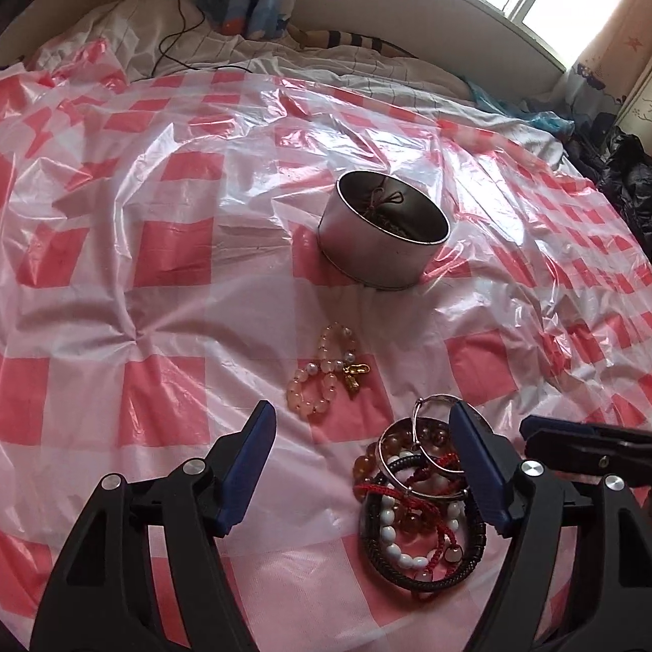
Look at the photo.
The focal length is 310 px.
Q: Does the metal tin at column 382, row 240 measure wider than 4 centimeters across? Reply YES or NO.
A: YES
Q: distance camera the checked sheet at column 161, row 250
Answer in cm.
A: Approximately 17.8 centimeters
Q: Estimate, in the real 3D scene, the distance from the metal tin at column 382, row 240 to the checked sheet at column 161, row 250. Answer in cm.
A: Approximately 15.5 centimeters
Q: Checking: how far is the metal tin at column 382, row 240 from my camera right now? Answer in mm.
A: Approximately 204 millimeters
